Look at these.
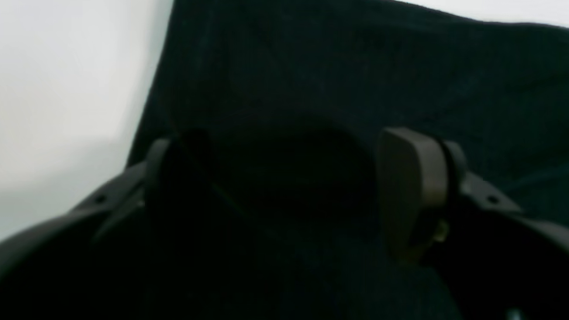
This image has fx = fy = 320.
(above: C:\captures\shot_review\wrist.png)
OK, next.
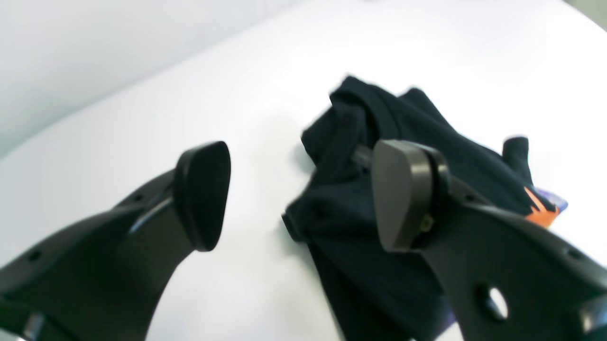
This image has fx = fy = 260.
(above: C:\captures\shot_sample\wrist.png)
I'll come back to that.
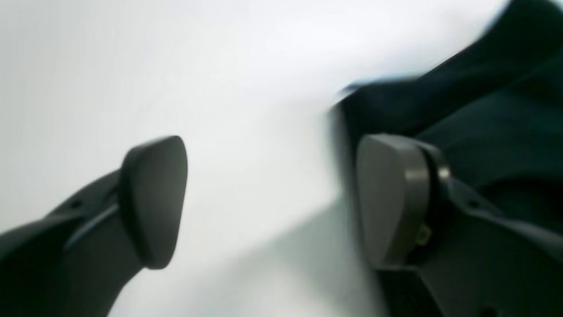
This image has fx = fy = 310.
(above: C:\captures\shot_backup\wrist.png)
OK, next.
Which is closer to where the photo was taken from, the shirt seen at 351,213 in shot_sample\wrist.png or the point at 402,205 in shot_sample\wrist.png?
point at 402,205 in shot_sample\wrist.png
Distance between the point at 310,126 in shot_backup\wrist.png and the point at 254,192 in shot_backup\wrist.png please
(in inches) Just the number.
2.6
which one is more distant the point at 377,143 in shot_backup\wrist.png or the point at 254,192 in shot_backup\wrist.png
point at 254,192 in shot_backup\wrist.png
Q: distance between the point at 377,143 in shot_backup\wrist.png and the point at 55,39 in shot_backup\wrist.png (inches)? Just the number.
13.1
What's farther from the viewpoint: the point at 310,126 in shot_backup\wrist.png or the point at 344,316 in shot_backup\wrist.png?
point at 310,126 in shot_backup\wrist.png
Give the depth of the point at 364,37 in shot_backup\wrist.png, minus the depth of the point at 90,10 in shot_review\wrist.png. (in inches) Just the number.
4.5
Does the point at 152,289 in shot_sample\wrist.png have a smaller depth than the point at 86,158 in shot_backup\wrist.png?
Yes.
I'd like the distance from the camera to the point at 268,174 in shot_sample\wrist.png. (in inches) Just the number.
12.3
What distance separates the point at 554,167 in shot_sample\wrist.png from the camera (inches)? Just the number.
10.3
